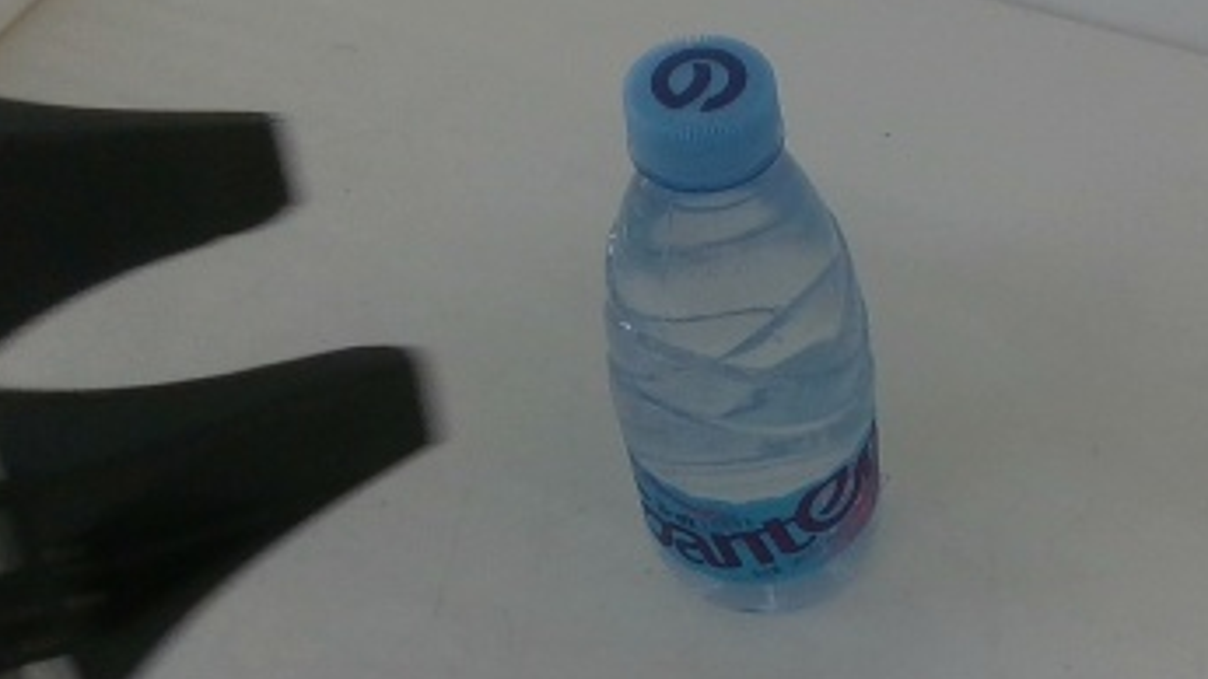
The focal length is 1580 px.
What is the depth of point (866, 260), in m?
0.520
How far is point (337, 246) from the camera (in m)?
0.529
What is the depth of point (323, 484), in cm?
26.7
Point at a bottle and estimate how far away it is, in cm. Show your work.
Location: (737, 302)
Edge pixels: (607, 335), (861, 314)
Apparent span = sqrt((861 - 607)**2 + (335 - 314)**2) = 255 px
Real span ~ 5.8 cm
Depth = focal length * real span / apparent span = 1580 * 5.8 / 255 = 35.9 cm
